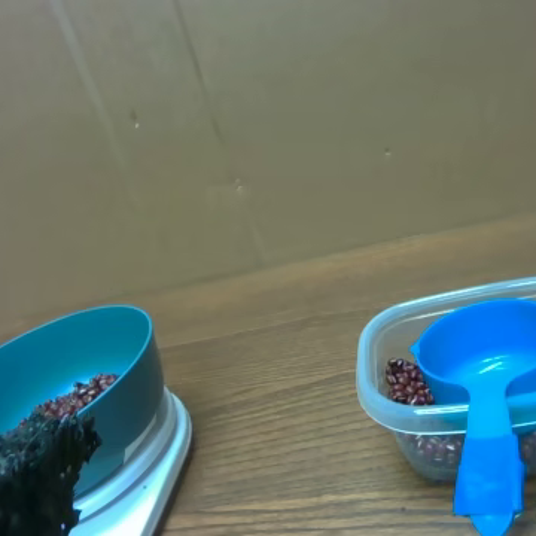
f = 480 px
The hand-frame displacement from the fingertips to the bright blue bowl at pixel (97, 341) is 19.0 cm to the left, 15.6 cm down and 27.0 cm forward.
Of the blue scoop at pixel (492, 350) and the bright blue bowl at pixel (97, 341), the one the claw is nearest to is the blue scoop.
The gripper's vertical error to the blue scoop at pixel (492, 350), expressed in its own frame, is 11.6 cm down.
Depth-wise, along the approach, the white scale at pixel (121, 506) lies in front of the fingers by 14.3 cm.
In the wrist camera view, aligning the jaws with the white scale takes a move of 12.9 cm to the left and 19.8 cm down.
